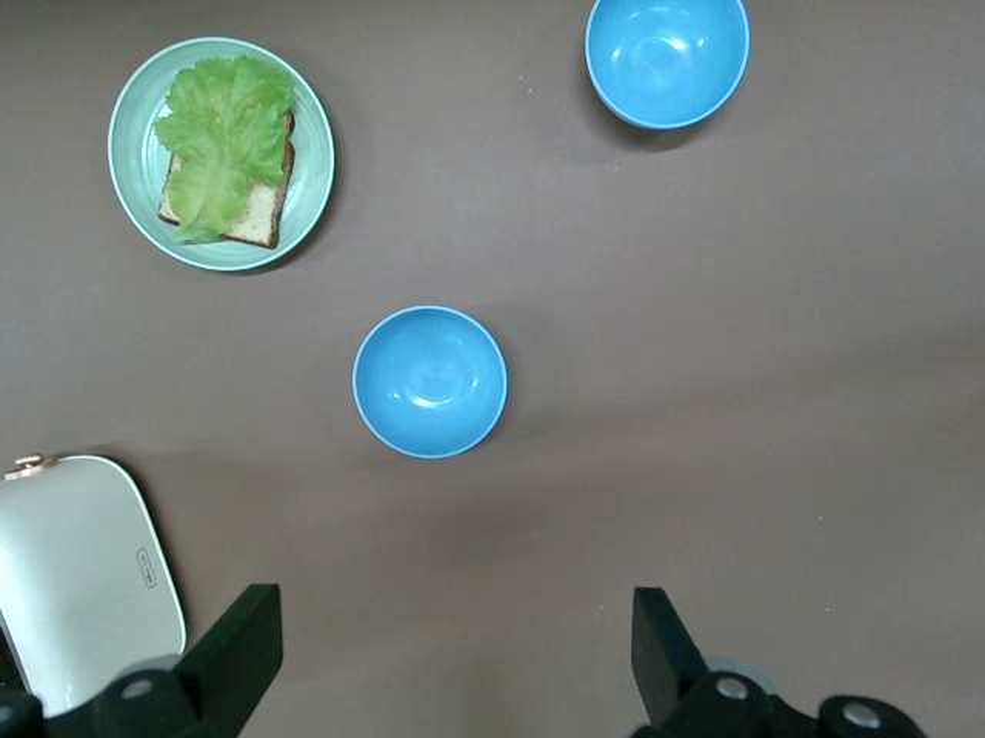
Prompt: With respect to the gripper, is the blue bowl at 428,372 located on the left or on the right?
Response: For the blue bowl at 428,372, it's left.

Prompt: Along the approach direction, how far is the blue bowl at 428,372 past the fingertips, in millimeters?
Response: Looks like 406 millimetres.

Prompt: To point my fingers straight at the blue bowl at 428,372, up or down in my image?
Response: It has to go up to point at the blue bowl at 428,372.

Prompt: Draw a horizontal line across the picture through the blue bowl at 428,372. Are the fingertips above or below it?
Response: In the picture, the fingertips are below the blue bowl at 428,372.

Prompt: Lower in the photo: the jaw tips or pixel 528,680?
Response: Pixel 528,680 is lower in the photo.

